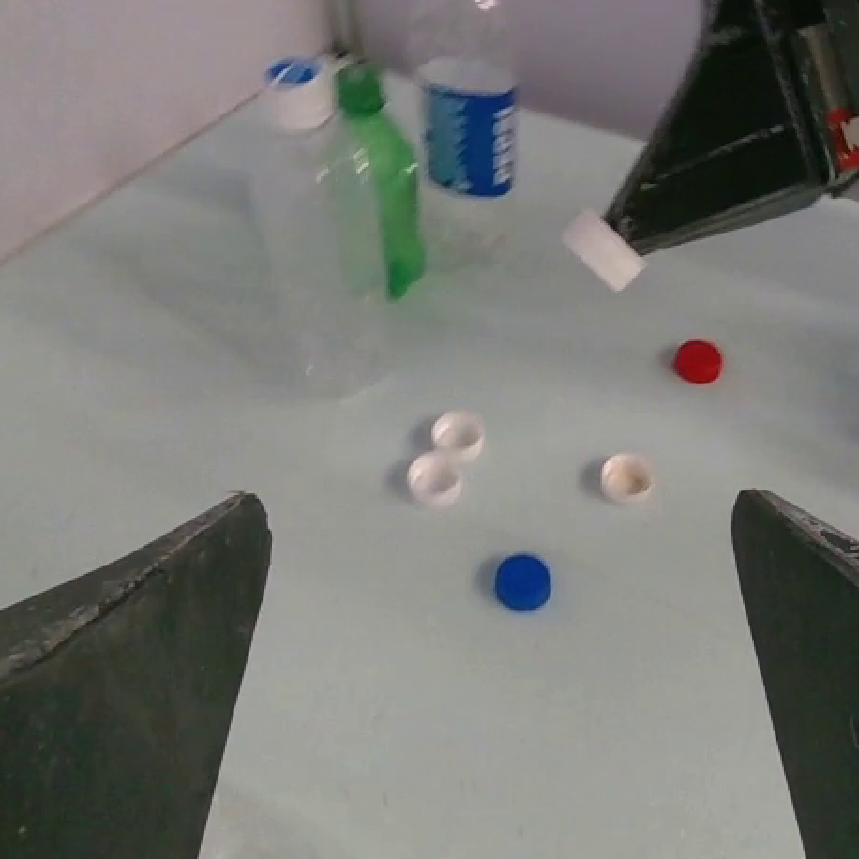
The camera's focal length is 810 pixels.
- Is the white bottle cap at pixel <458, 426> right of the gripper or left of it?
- left
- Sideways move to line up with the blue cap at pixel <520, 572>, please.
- right 1.0 cm
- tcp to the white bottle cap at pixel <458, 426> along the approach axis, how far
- 22.8 cm
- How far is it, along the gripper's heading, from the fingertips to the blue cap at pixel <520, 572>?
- 12.4 cm
